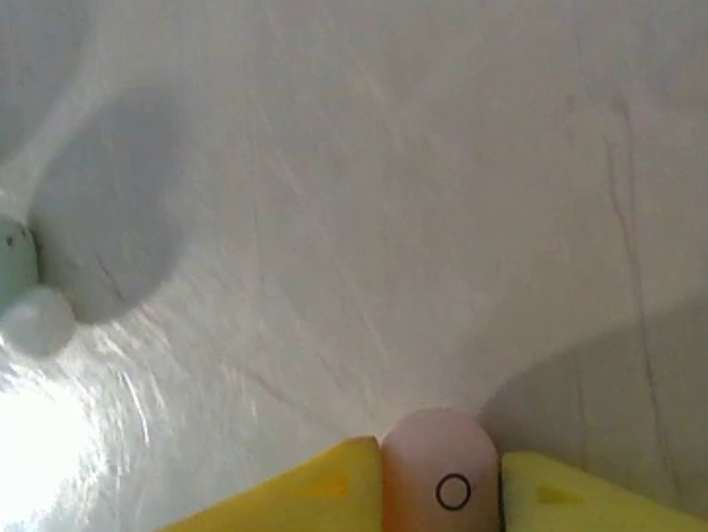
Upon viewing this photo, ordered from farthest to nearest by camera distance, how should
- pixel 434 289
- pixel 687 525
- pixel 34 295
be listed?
pixel 34 295 → pixel 434 289 → pixel 687 525

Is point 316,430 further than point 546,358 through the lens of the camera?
Yes

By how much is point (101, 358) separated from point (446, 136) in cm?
8.5

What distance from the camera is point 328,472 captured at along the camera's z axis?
86mm

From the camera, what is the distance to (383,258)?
0.325 feet

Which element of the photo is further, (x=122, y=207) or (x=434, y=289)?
(x=122, y=207)

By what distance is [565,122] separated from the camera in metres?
0.079

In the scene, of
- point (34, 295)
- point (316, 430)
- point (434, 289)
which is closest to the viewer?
point (434, 289)

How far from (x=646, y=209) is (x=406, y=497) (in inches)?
1.68

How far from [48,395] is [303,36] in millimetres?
99

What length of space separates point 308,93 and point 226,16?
1.6 centimetres

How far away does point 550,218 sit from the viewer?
8.4cm

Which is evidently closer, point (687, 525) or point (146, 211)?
point (687, 525)

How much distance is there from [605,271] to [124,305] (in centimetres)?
8.5

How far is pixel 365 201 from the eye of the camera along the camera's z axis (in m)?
0.098

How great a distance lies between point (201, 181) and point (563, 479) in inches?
2.59

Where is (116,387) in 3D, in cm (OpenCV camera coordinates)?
(-4.2, 2.1, 14.4)

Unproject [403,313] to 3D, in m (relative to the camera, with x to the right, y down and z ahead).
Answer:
(0.006, 0.006, 0.100)

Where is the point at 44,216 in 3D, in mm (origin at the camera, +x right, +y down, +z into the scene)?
(-54, -9, 142)

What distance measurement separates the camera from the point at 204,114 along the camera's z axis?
0.362 ft

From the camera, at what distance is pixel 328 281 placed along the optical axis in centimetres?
10.6

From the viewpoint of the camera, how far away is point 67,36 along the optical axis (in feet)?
0.404

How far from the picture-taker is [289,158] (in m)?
0.103
